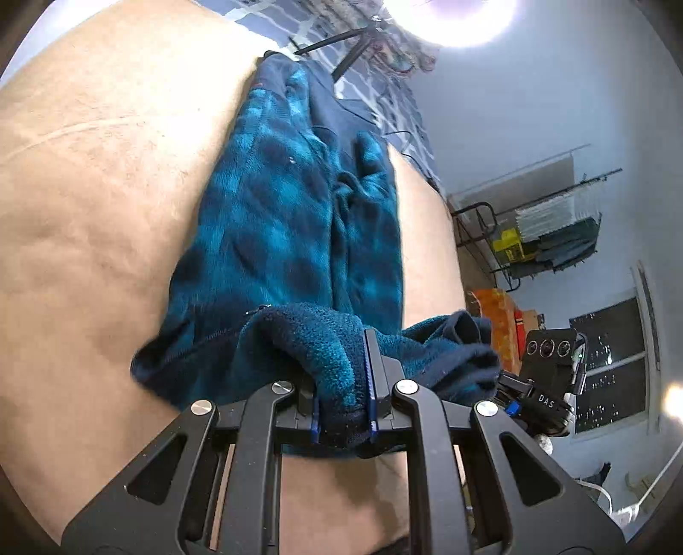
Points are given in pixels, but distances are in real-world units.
**Please give distance of pixel (516, 179) from pixel (464, 160). No need to be exact.**
652 millimetres.

**Give me the range from the camera to pixel (516, 179). No need to be exact.**
2114 millimetres.

**How far is pixel (457, 212) beyond pixel (303, 322) as seen from the camera? No need to be exact.**
2281 millimetres.

**Please tell me the depth of pixel (281, 196) as seen from the camera. No need to be exact.**
232 millimetres.

**Nearer to camera: pixel (464, 160), or pixel (395, 270)?**
Pixel (395, 270).

**the depth at pixel (290, 465)? No need to be exact.**
182 millimetres.

**Can you estimate how far pixel (290, 465) is from pixel (281, 196)? No need to be exact.**
243 millimetres.

